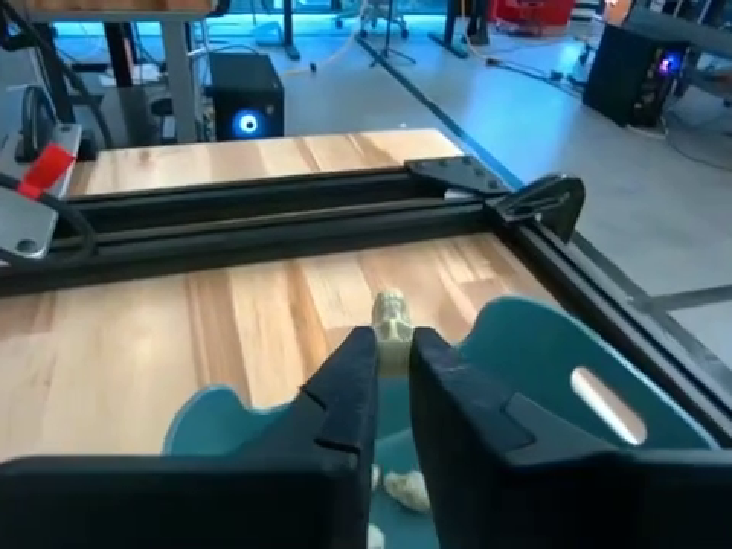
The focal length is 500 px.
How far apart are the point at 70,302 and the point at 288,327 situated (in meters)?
0.122

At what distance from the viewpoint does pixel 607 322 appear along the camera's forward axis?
0.263 metres

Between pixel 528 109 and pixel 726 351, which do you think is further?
pixel 528 109

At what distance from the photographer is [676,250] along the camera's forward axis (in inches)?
76.09

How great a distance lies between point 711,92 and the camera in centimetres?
293.1

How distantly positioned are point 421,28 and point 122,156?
4749 mm

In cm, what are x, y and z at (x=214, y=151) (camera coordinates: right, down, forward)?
(-13.2, -10.7, 42.7)

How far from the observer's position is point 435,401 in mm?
83

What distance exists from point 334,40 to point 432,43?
897 millimetres

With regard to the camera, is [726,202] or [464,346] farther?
[726,202]

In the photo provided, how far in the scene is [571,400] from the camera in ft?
0.650

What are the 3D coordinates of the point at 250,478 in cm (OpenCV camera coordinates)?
(-0.8, 1.4, 3.4)

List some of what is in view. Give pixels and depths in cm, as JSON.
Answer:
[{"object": "teal plastic rectangular tray", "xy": [540, 382], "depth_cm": 20.7}]

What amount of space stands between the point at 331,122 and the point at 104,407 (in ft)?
8.646

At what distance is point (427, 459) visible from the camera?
89 millimetres

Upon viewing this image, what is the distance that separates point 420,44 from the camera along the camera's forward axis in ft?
14.003

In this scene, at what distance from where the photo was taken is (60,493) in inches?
1.30

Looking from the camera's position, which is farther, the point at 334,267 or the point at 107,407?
the point at 334,267
